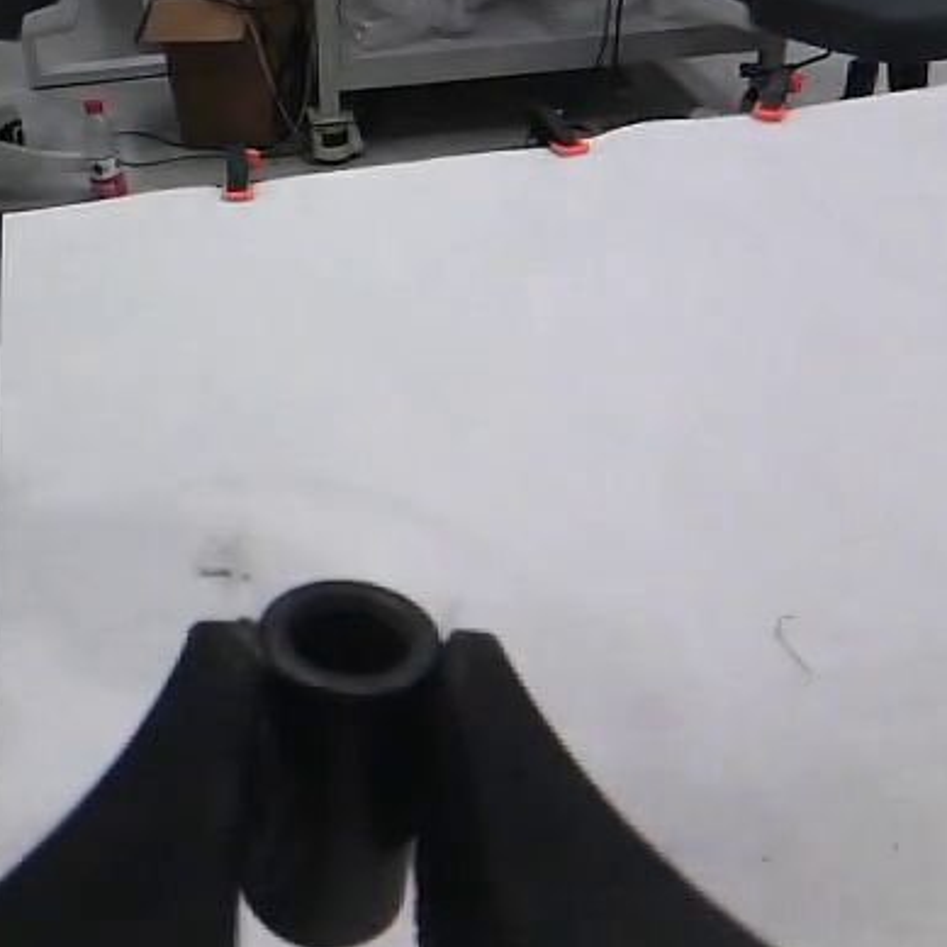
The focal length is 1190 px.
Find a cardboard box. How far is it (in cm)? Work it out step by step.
Location: (217, 37)
Edge pixels: (169, 59), (298, 59)
Span in pixels = 298 - 169 = 129 px
Real span ~ 24.7 cm
Distance from the camera = focal length * real span / span in pixels = 1190 * 24.7 / 129 = 227.9 cm
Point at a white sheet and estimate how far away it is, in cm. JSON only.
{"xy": [714, 410], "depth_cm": 47.9}
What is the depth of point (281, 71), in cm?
230.8
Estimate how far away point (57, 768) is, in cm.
34.9
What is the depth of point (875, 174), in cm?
64.4
